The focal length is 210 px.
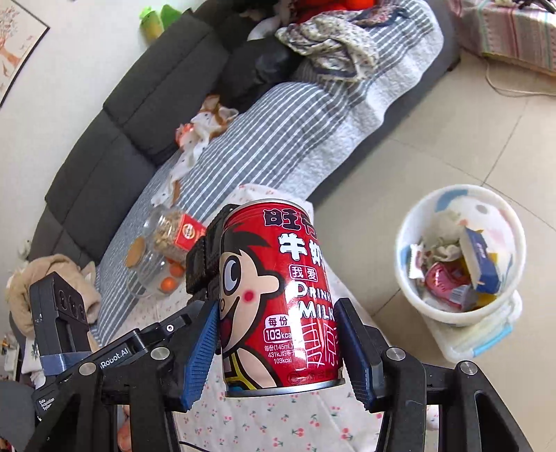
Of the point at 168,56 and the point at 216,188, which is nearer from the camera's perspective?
the point at 216,188

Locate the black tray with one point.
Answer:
(205, 254)

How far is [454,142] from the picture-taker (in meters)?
0.634

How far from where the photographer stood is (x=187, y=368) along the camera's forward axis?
0.067 m

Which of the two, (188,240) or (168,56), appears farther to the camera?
(168,56)

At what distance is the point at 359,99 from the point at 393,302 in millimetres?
556

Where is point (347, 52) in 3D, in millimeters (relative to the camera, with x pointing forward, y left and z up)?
(531, -190, 485)

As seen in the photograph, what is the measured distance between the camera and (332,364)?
0.085 meters

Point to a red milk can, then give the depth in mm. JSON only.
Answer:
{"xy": [278, 292], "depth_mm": 90}

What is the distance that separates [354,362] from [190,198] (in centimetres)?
60.7

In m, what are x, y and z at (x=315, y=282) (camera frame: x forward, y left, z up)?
(0.098, -0.015, -0.020)

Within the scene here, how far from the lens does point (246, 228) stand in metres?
0.105

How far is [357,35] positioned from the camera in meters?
0.519

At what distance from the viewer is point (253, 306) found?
8.9 cm

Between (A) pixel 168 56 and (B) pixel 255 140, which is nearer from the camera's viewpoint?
(B) pixel 255 140

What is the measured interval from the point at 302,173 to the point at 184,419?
0.668 meters

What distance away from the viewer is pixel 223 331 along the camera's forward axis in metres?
0.094

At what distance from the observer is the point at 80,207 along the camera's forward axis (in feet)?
2.963

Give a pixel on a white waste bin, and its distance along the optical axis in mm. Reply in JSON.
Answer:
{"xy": [410, 278], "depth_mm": 292}
